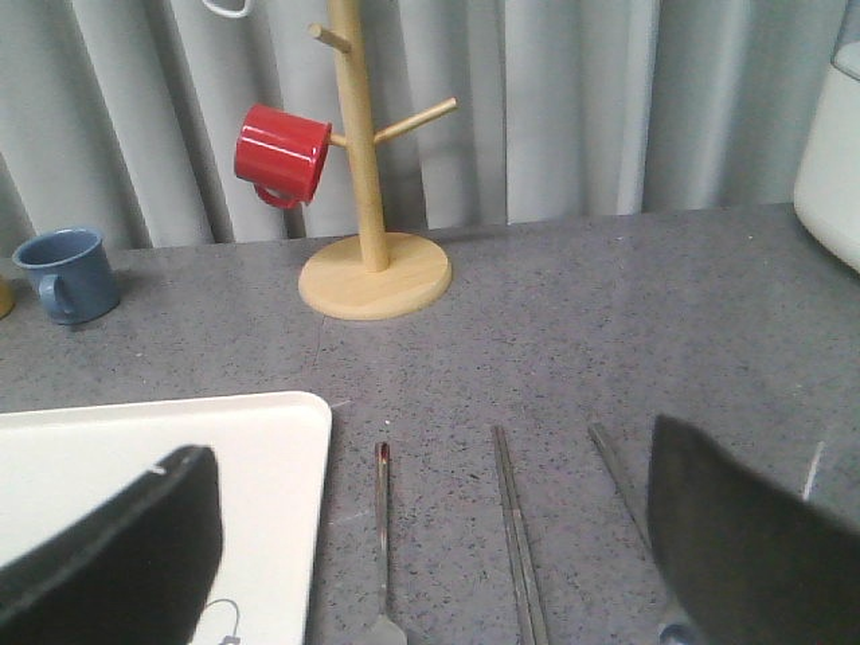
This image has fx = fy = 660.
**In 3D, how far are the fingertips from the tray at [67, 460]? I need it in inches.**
The gap is 17.3 in.

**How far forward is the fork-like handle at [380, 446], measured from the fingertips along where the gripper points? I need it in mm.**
296 mm more.

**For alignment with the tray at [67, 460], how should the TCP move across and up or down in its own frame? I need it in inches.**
Go 10.1 in left and 7.6 in down.

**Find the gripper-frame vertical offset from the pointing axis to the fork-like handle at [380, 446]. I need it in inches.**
Go 7.1 in down.

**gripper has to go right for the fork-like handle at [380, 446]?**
no

